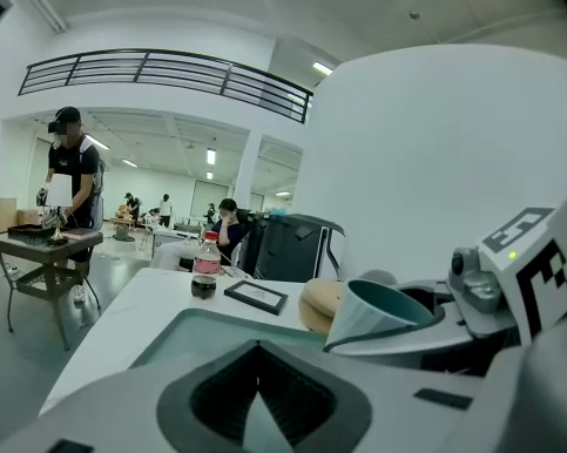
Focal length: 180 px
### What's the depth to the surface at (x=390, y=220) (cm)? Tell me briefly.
The depth of the surface at (x=390, y=220) is 139.3 cm.

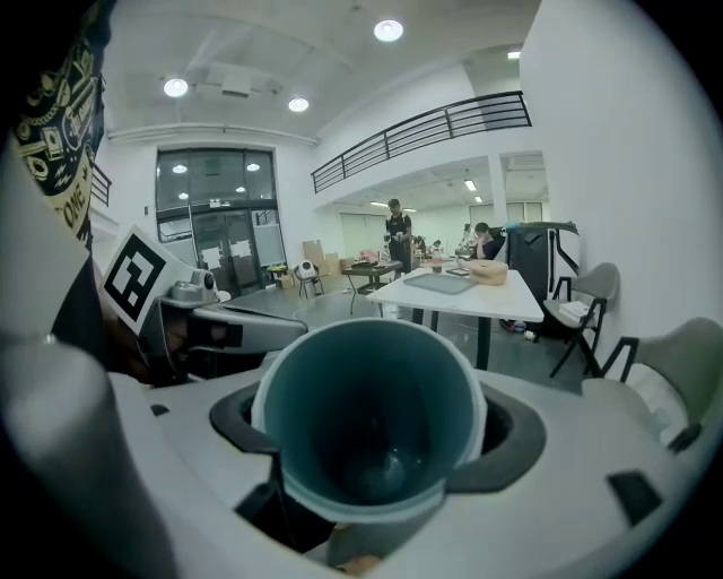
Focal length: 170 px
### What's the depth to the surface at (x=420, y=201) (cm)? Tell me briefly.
The depth of the surface at (x=420, y=201) is 584.1 cm.

